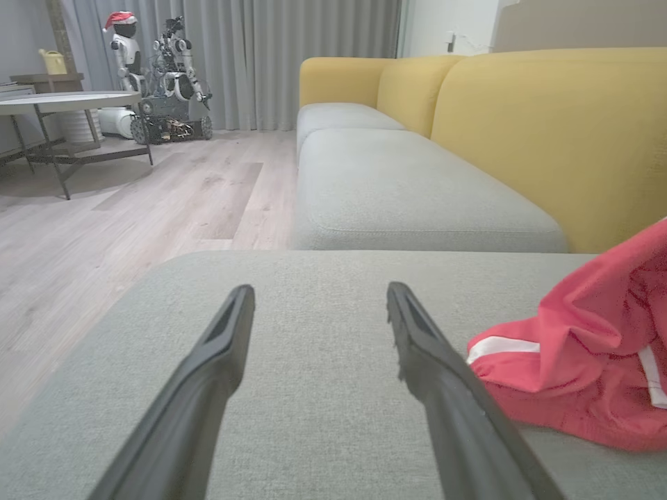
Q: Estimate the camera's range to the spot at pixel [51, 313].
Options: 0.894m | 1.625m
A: 0.894m
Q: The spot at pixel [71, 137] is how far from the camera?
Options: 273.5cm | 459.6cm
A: 273.5cm
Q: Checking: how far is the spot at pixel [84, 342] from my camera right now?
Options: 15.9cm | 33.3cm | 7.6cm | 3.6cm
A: 33.3cm
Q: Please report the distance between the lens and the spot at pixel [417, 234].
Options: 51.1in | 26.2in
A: 26.2in
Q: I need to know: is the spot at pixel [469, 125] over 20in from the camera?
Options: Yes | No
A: Yes
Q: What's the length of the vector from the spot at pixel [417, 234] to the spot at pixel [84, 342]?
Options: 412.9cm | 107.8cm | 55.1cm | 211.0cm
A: 55.1cm
